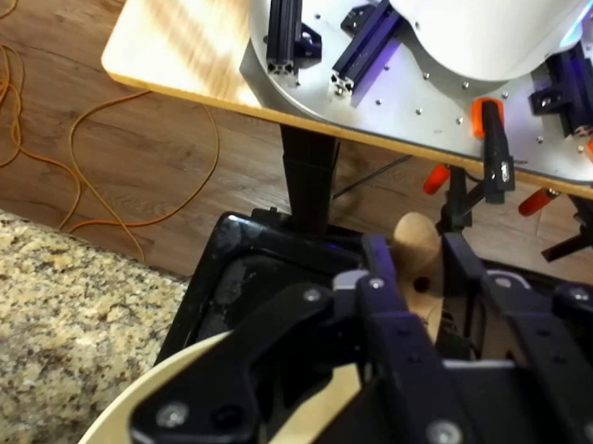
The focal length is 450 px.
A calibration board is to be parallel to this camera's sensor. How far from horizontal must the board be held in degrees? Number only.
12
